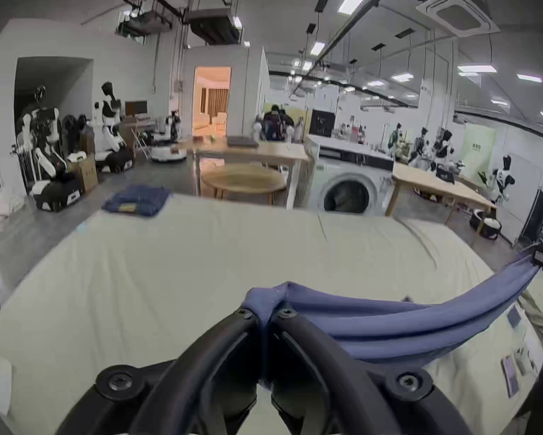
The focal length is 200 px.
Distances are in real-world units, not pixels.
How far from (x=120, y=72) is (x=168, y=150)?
2.84 metres

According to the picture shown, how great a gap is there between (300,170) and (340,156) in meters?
0.37

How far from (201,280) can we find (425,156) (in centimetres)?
575.1

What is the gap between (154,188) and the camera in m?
0.85

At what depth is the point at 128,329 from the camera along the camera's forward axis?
30.9cm

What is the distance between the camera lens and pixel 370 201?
1.37m

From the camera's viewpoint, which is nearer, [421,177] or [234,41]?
[421,177]

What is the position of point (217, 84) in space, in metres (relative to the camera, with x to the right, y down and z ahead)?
(-1.692, -4.243, 5.308)

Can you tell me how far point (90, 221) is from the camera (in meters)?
0.58

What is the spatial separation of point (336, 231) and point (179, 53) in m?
6.38

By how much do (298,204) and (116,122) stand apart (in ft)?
10.65

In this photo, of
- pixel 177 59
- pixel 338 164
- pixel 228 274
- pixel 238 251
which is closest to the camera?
pixel 228 274

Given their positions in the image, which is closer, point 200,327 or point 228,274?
point 200,327

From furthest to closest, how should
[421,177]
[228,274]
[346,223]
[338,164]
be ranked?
[421,177] > [338,164] > [346,223] > [228,274]

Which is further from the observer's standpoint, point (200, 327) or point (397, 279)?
point (397, 279)

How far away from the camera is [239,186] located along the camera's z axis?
1.49m

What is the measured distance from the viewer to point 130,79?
3.40m

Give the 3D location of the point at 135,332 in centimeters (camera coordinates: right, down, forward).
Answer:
(-28.0, 24.3, 31.1)

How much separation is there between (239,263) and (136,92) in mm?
5722

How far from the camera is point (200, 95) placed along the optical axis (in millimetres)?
5422

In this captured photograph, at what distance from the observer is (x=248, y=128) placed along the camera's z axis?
5565mm

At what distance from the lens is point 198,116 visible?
5686mm

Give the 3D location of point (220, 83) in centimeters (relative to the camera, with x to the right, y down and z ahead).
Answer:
(-158.7, -424.3, 530.8)
